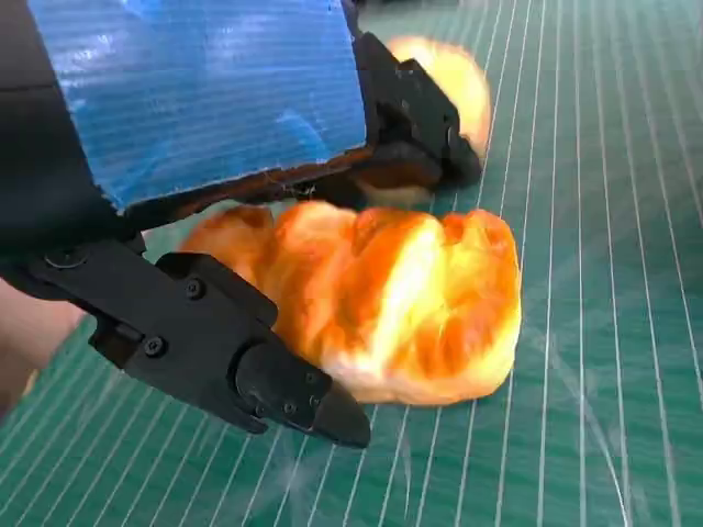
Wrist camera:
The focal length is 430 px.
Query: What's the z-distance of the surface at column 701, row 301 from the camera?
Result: 14.0 cm
